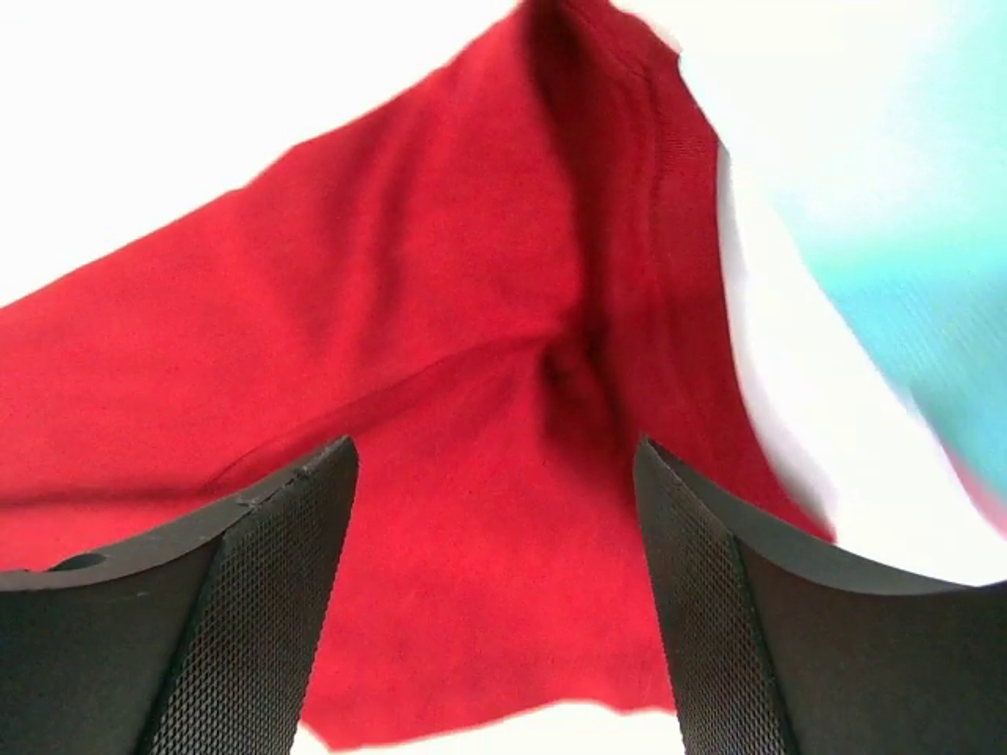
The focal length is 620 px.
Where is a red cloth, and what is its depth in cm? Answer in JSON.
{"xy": [466, 282], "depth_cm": 21.6}
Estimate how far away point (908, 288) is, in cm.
16.9
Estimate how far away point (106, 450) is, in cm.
30.7
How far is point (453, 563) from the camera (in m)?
0.233
